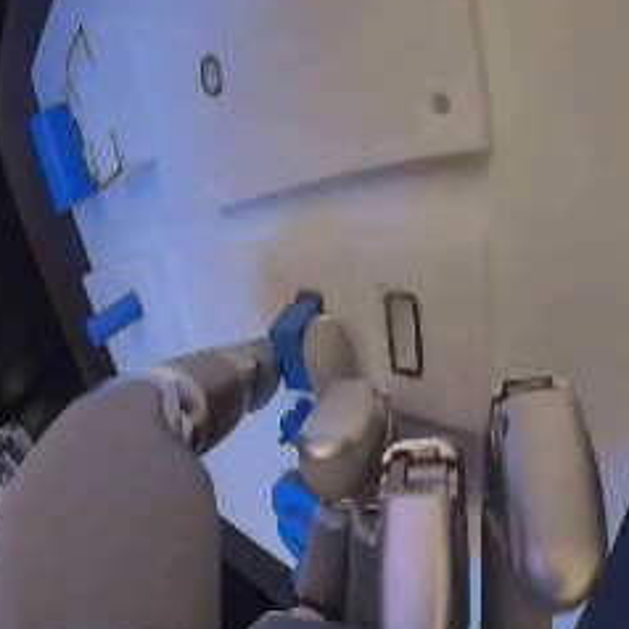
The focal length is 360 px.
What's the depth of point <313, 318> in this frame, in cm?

12.6 centimeters

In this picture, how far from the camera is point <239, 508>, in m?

0.288 meters

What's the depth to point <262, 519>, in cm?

26.2 centimeters

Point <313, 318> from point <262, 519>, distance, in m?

0.191 meters

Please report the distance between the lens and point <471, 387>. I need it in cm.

10.6 centimeters

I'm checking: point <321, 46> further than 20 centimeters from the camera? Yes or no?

no

